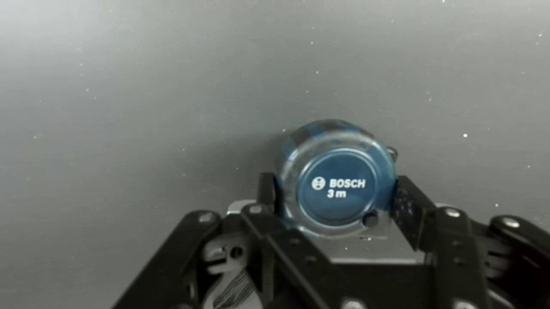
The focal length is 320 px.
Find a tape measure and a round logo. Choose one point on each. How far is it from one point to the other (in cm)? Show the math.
Tape measure: at (335, 164), depth ≈ 14.6 cm
Round logo: at (318, 183), depth ≈ 14.7 cm
Difference in the image plane ≈ 1.2 cm
Depth difference = 14.7 − 14.6 = 0.1 cm
Straight-line distance = √(difference in the image plane² + depth difference²) = √(1.2² + 0.1²) = 1.2 cm
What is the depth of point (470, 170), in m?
0.22
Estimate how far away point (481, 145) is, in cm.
21.6
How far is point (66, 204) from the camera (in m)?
0.20
